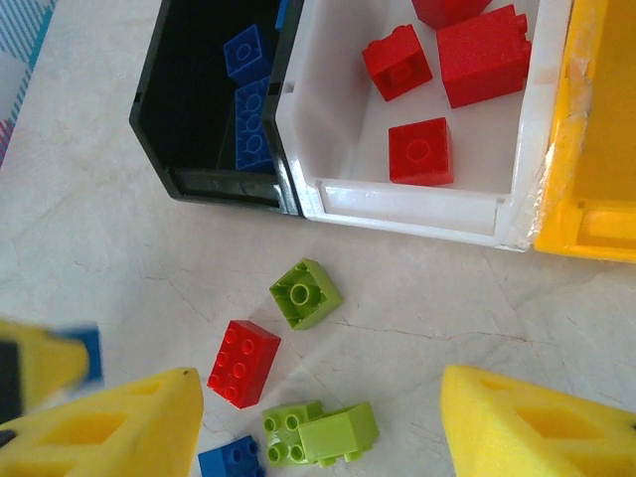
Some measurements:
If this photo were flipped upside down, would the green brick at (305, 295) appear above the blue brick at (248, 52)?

yes

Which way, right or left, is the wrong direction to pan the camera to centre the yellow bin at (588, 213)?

left

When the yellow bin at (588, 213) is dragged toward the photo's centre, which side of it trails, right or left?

right

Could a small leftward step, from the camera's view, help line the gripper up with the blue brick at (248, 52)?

yes

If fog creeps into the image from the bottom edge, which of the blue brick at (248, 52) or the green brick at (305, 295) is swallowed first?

the green brick

